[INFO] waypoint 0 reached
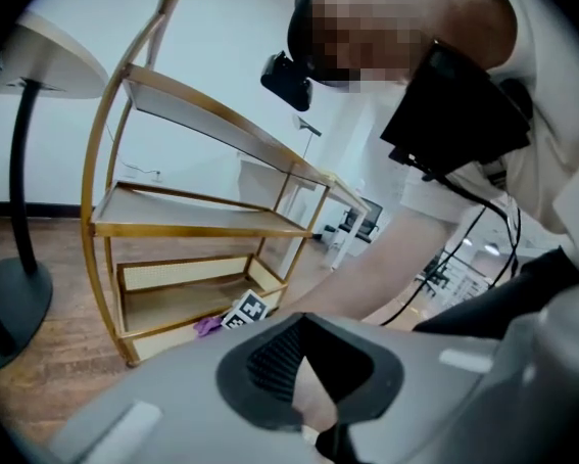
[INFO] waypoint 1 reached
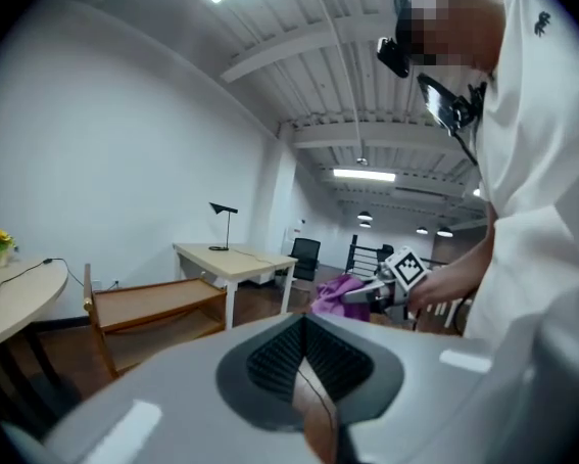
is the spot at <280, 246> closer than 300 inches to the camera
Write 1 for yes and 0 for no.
1
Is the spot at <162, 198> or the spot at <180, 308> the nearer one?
The spot at <180, 308>.
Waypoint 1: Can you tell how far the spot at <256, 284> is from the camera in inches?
96.6 inches.
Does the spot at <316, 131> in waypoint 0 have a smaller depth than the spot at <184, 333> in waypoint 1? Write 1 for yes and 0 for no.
0
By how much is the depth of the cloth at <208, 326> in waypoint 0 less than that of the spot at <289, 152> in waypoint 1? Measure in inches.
92.9 inches.
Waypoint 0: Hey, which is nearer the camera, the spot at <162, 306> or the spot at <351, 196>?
The spot at <162, 306>.
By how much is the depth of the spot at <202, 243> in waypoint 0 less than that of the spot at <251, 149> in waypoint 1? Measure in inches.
45.7 inches.
